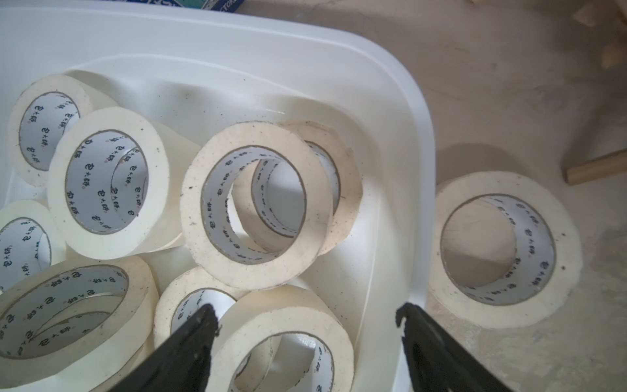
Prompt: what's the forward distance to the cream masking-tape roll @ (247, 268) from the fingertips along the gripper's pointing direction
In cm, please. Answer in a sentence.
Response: Ignoring sideways offset, the cream masking-tape roll @ (247, 268) is ahead of the fingertips along the gripper's axis by 5.6 centimetres.

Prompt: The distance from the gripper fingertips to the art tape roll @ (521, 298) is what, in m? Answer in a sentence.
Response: The distance separating the art tape roll @ (521, 298) from the fingertips is 0.179 metres.

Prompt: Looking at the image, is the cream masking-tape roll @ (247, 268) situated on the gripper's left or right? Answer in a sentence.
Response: To grasp the cream masking-tape roll @ (247, 268), the jaws have to slide left.

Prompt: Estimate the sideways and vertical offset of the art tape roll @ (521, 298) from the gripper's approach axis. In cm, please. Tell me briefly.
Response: Go 16.1 centimetres right and 5.4 centimetres down.

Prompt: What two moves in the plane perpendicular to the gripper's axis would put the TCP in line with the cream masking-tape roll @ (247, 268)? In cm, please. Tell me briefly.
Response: Move the gripper 4.6 centimetres left and 2.7 centimetres down.

